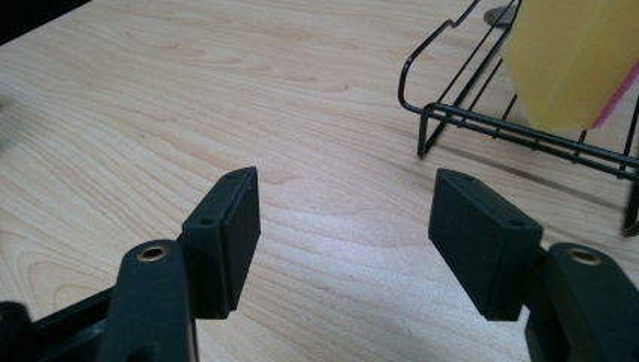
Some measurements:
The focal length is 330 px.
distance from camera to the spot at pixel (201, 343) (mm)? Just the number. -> 153
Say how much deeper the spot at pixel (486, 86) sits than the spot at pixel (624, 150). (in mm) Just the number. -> 54
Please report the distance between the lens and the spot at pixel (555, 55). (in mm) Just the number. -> 144
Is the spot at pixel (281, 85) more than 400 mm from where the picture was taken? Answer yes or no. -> No
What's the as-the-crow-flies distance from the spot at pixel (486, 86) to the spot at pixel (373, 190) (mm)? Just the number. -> 128
